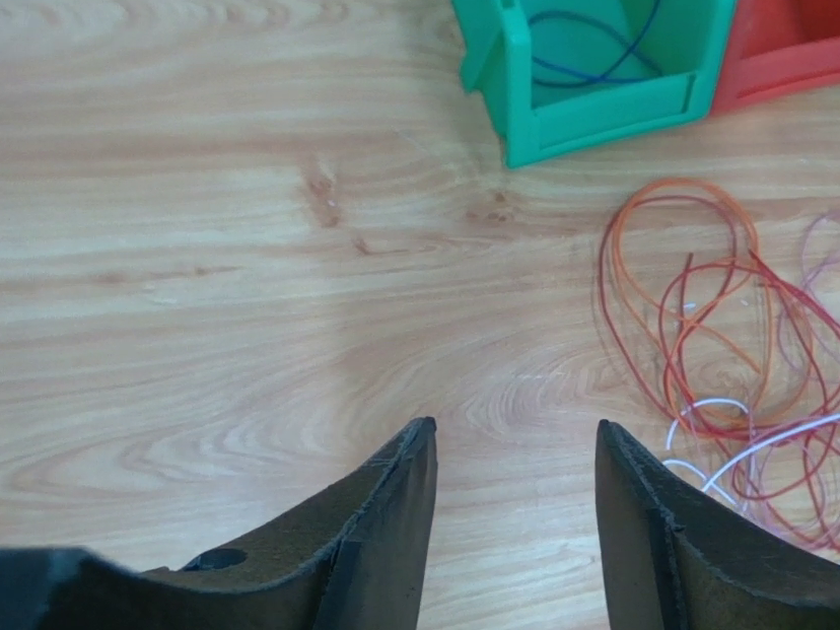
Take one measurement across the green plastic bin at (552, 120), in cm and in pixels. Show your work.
True span ≈ 13.4 cm
Edge pixels: (461, 76), (717, 76)
Apparent span = 717 − 461 = 256 px
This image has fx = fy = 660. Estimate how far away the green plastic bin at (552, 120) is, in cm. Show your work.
Depth = focal length × true span / apparent span = 660 × 13.4 / 256 = 34.5 cm
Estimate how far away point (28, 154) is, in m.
0.293
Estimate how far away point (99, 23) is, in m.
0.306
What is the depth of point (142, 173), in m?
0.306
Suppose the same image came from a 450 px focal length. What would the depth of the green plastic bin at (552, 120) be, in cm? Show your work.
Depth = focal length × true span / apparent span = 450 × 13.4 / 256 = 23.6 cm
